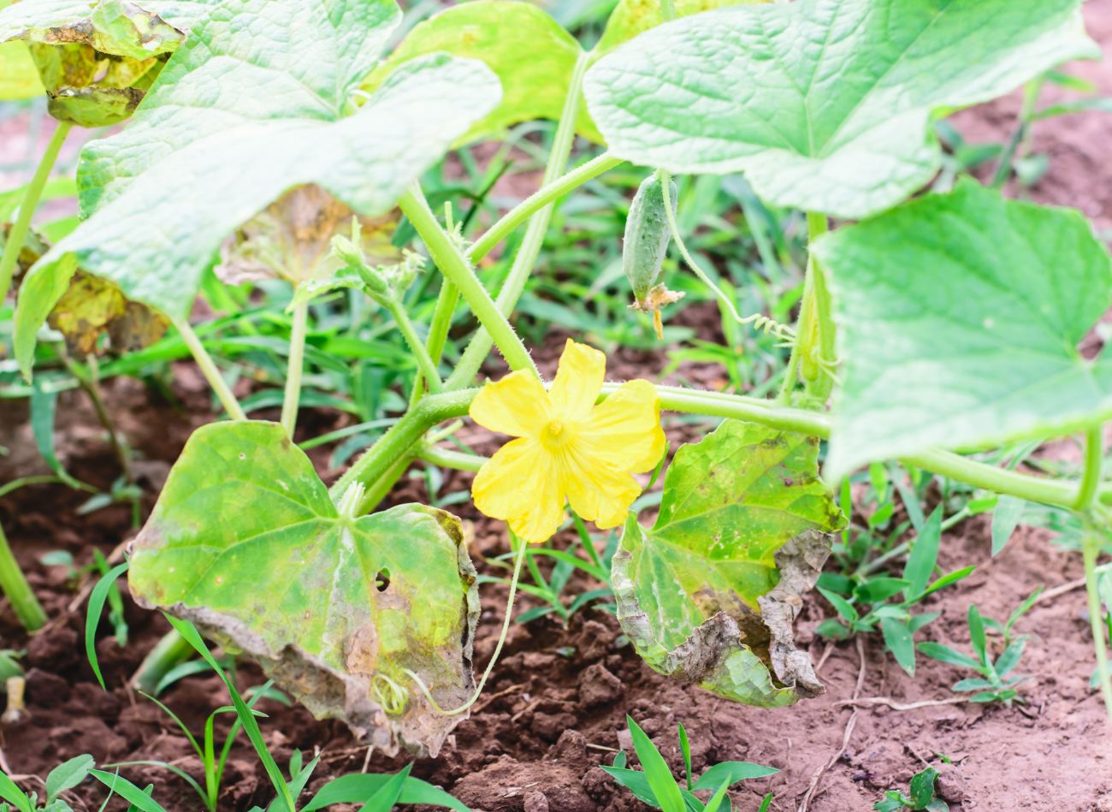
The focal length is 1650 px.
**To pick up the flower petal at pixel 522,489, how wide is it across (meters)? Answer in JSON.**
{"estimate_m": 0.019}

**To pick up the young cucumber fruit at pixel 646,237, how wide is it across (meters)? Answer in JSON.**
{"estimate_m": 0.011}

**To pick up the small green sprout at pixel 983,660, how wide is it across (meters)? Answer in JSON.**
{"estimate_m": 0.033}

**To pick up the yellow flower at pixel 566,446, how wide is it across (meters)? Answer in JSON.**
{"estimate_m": 0.041}

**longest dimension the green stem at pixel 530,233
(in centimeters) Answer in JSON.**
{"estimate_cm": 9.2}

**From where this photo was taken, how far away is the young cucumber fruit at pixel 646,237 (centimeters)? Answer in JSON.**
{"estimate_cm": 39.9}

